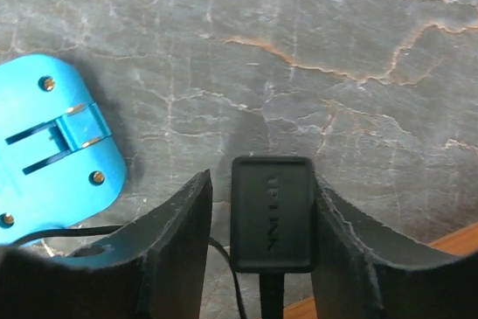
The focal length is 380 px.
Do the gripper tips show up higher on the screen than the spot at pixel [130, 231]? yes
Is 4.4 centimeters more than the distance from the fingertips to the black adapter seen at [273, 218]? yes
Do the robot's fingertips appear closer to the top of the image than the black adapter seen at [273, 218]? yes
